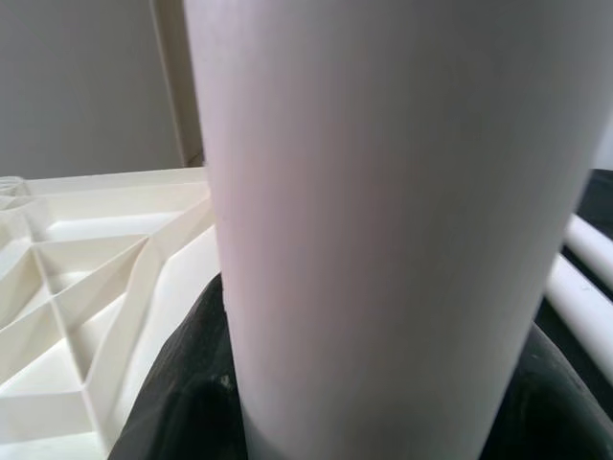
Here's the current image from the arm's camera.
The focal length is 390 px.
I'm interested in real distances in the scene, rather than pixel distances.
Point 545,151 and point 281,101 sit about 1.3 in from each other.
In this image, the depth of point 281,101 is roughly 1.8 in.
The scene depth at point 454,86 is 1.7 in.
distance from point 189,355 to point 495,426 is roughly 2.0 in
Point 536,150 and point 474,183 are 0.3 in apart.
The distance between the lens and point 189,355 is 2.4 in.
